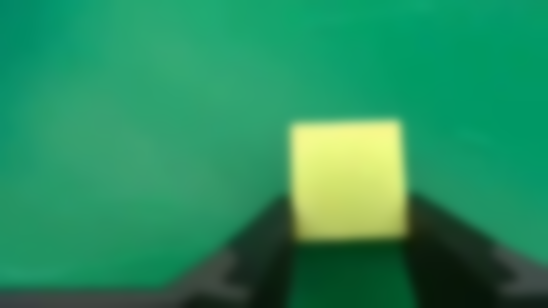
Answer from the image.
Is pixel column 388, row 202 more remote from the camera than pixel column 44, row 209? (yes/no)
No.

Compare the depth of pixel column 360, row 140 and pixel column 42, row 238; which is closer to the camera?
Pixel column 360, row 140.

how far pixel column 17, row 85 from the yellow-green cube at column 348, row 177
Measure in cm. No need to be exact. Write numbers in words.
Eleven centimetres.

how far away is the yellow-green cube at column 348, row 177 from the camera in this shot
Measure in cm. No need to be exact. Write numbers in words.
Nine centimetres.

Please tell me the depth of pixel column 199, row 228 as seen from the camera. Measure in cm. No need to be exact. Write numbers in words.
Eleven centimetres.

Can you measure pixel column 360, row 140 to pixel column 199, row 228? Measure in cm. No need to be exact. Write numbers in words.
Five centimetres.

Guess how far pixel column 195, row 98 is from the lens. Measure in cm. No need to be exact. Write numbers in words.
Twelve centimetres.

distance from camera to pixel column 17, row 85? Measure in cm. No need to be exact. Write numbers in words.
Thirteen centimetres.

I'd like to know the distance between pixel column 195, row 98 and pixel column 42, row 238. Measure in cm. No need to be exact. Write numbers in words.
Six centimetres.

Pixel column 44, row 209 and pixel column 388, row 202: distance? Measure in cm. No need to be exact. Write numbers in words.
Ten centimetres.

